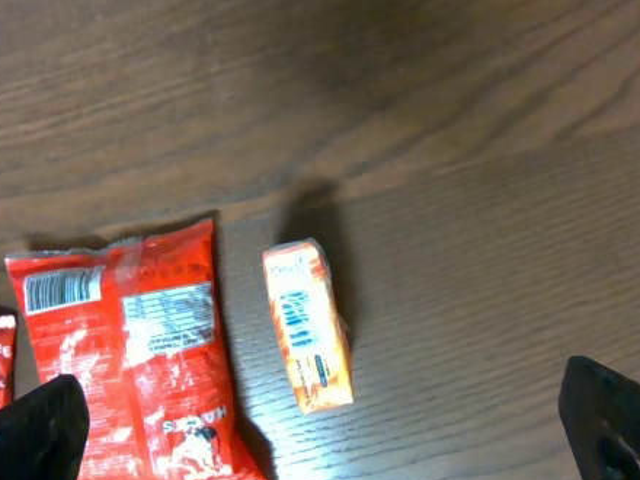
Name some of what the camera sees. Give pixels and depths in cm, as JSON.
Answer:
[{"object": "bag", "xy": [141, 368], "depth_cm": 23.3}, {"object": "box", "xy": [309, 325], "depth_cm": 20.8}]

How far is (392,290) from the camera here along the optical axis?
26.0cm

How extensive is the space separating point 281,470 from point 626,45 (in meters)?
0.300

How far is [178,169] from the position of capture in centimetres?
26.0

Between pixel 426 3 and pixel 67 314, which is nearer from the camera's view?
pixel 67 314

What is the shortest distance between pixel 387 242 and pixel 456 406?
0.321 feet

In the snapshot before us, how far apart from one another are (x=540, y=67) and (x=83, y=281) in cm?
26.5

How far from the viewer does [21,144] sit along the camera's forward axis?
0.856 feet

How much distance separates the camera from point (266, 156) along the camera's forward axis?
259 millimetres

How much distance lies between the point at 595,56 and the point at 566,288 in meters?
0.128

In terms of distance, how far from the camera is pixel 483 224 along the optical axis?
258mm

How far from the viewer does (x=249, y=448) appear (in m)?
0.263

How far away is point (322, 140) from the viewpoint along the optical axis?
25.9 centimetres

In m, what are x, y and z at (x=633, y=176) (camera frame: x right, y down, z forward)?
(0.170, -0.034, 0.257)

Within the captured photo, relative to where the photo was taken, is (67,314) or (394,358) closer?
(67,314)

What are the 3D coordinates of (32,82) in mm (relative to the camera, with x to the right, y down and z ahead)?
(-162, -89, 260)

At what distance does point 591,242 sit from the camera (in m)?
0.258
